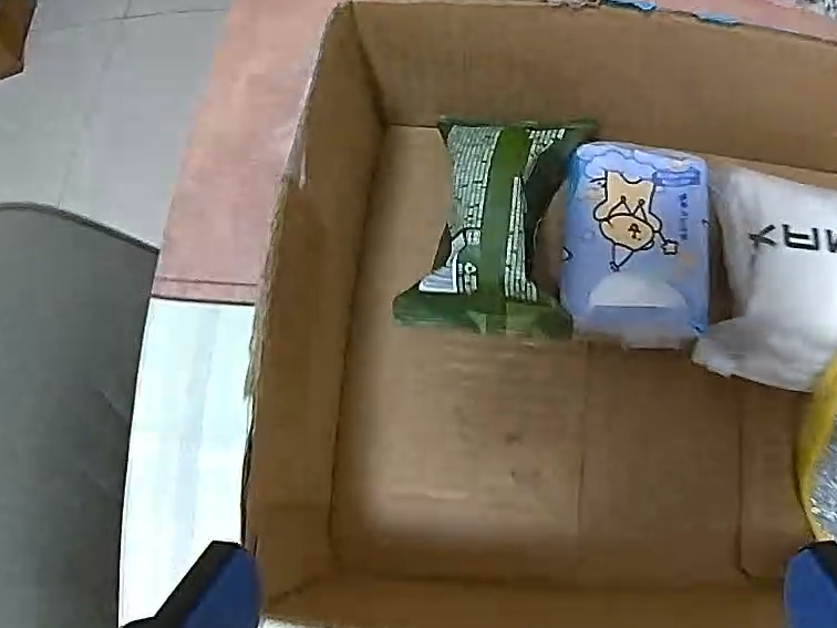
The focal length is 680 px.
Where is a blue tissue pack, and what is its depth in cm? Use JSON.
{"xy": [638, 254], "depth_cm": 31.6}
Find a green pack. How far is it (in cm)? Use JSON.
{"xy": [499, 226], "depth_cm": 29.0}
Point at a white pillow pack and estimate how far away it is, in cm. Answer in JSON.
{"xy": [820, 265], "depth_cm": 29.0}
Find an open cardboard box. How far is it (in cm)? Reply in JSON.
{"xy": [295, 309], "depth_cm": 25.3}
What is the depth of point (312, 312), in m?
0.274
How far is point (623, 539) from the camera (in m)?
0.316
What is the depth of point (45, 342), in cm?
30.6
